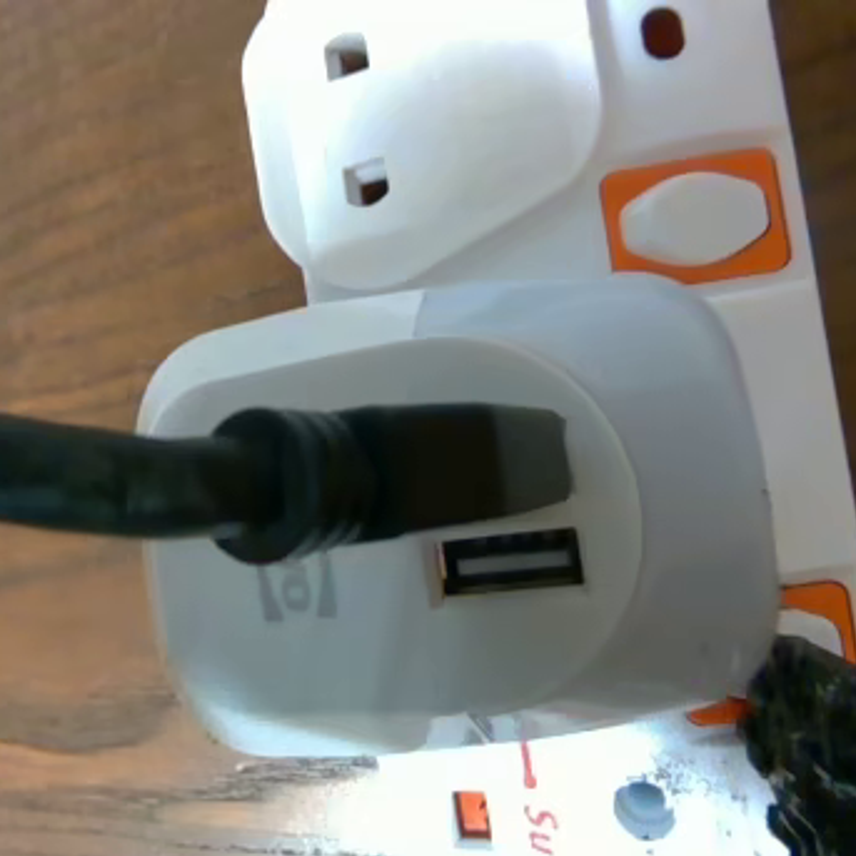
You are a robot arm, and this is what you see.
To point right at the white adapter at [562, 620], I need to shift 0.022 m to the right and 0.026 m up.
